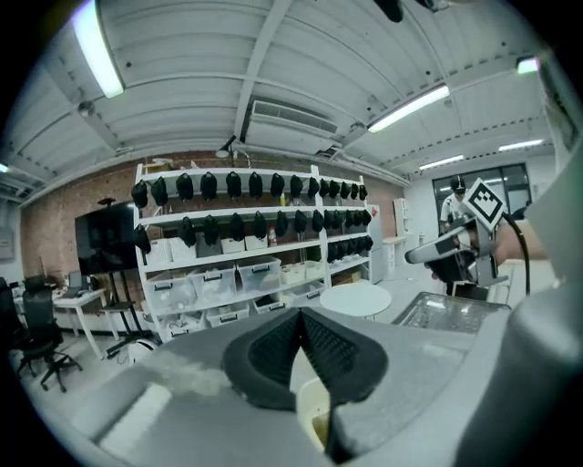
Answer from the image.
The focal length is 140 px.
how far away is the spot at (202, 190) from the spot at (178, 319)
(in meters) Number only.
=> 1.35
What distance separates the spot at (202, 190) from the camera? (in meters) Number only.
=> 1.06
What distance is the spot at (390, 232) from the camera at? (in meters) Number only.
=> 3.58
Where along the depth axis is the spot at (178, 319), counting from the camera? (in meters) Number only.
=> 1.05
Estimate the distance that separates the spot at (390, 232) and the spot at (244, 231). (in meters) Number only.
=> 4.01
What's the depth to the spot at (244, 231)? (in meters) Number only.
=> 1.27
